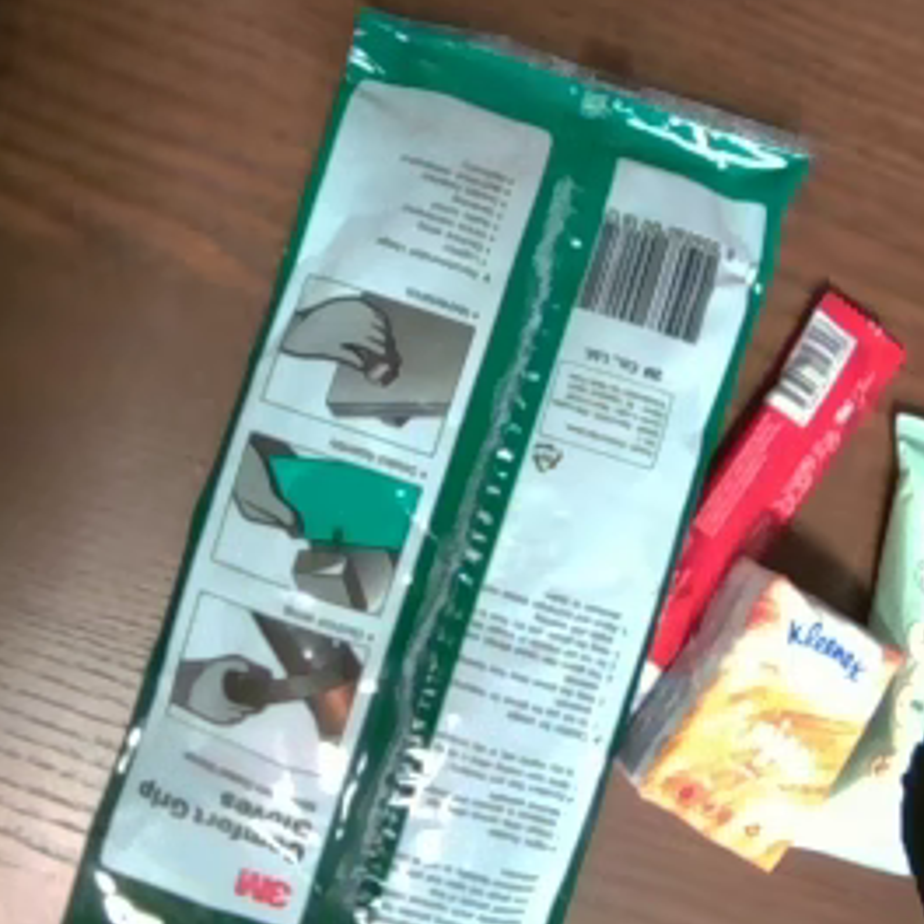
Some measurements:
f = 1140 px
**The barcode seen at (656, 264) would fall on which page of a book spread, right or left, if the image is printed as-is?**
right

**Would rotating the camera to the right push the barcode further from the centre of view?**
no

